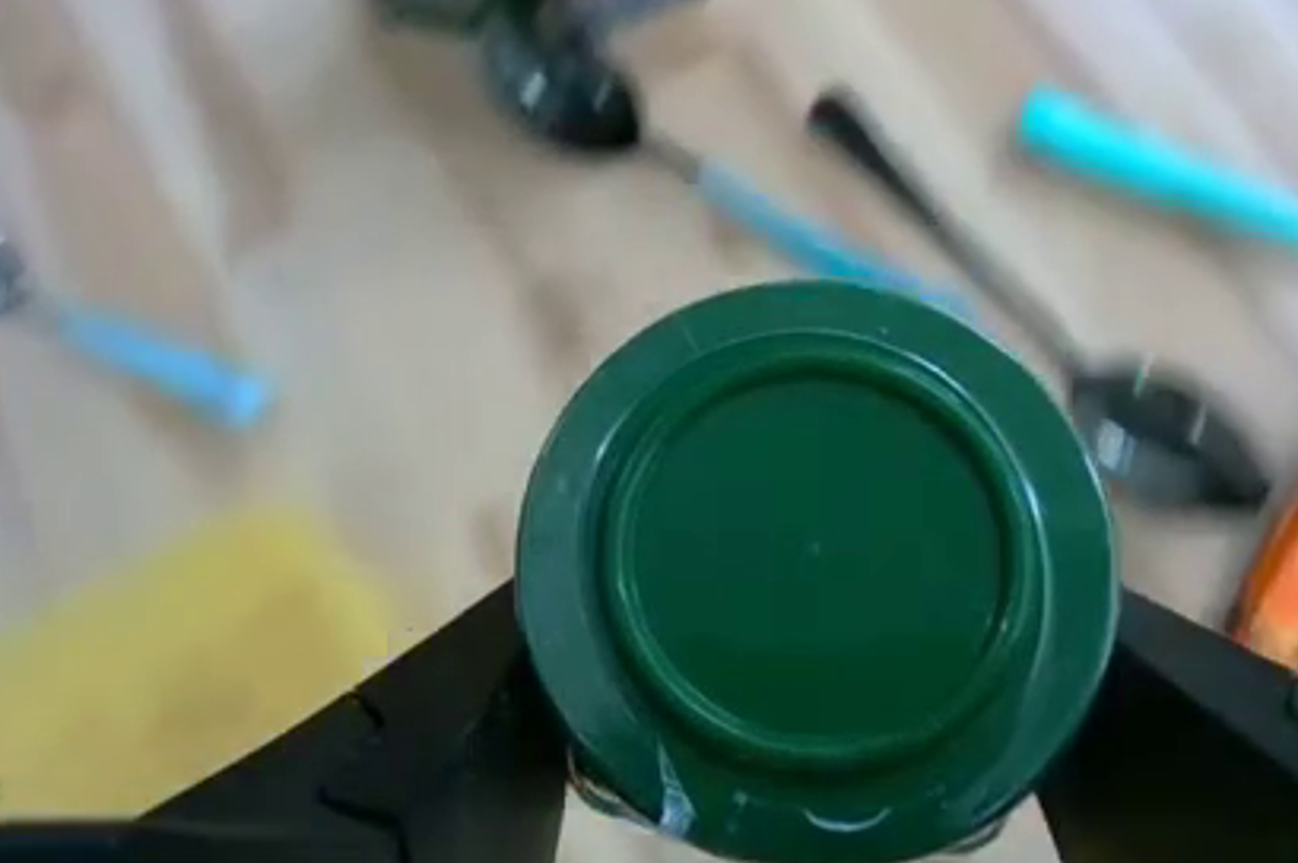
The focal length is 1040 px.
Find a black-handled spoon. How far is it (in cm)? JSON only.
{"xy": [1172, 452], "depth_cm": 31.4}
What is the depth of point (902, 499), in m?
0.07
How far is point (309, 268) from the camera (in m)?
0.38
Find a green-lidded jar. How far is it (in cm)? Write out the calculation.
Location: (820, 566)
Endpoints: (518, 577), (1115, 577)
Apparent size = 1115 − 518 = 597 px
True size ≈ 4.3 cm
Depth = focal length × true size ÷ apparent size = 1040 × 4.3 ÷ 597 = 7.5 cm
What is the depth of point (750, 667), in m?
0.07
